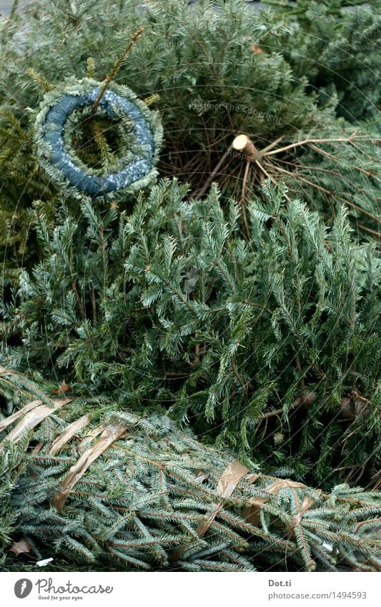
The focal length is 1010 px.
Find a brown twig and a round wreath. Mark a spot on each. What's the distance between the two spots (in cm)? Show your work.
Brown twig: pixel (117, 67), depth ≈ 277.8 cm
Round wreath: pixel (129, 132), depth ≈ 287.4 cm
Offset across the image ≈ 16.4 cm
Depth offset = 287.4 - 277.8 = 9.6 cm
Total distance = √(offset across the image² + depth offset²) = √(16.4² + 9.6²) = 19.0 cm
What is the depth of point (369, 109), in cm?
337.6
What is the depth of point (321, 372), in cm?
264.1
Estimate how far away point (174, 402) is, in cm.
268.8
